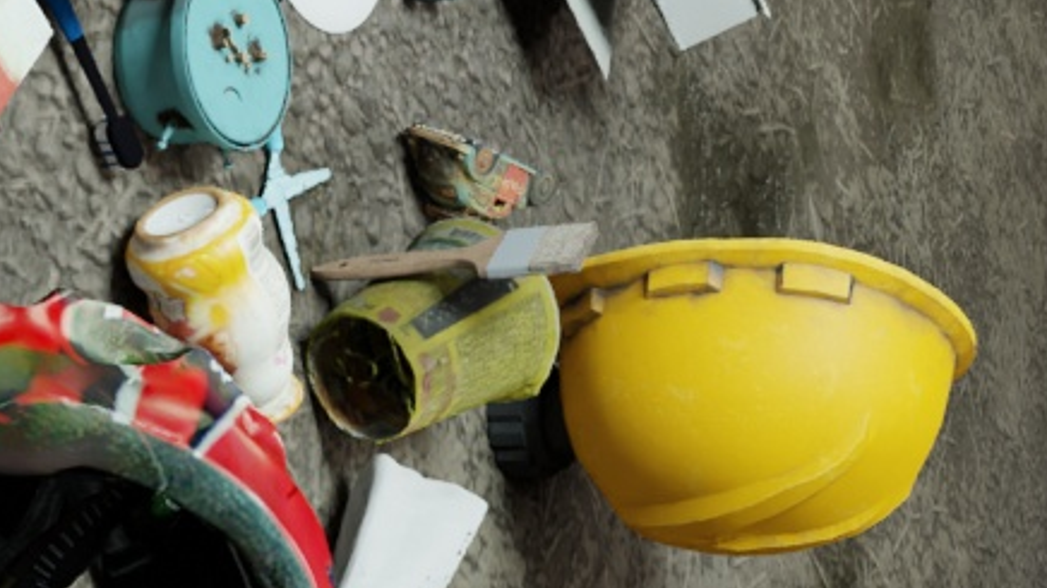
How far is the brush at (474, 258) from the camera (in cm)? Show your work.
Edges: (313, 271), (593, 245)
True size across the line of sight ≈ 13.7 cm
Size in the image = √((593 − 313)² + (271 − 245)²) = 281 px
Focal length ≈ 2200 px
Depth = focal length × true size ÷ size in the image = 2200 × 13.7 ÷ 281 = 107.3 cm
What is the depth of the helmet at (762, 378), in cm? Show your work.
Edges: (493, 415), (946, 415)
True size across the line of sight ≈ 24.6 cm
Size in the image = 946 − 493 = 453 px
Depth = focal length × true size ÷ size in the image = 2200 × 24.6 ÷ 453 = 119.5 cm
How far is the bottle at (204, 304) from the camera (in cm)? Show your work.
Edges: (169, 194), (284, 423)
True size across the line of sight ≈ 11.4 cm
Size in the image = √((284 − 169)² + (423 − 194)²) = 256 px
Depth = focal length × true size ÷ size in the image = 2200 × 11.4 ÷ 256 = 98.0 cm
